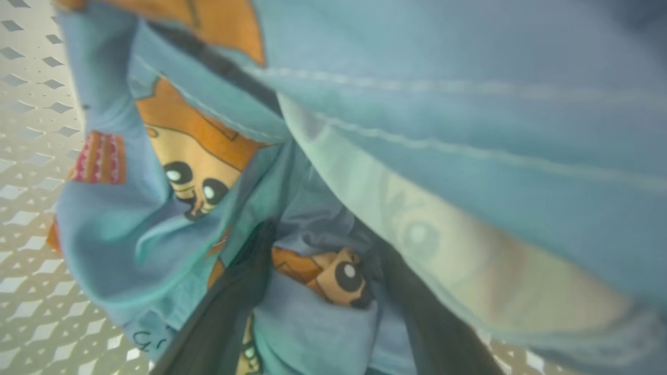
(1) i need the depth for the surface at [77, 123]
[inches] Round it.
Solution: 5 inches
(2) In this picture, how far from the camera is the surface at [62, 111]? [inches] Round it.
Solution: 5 inches
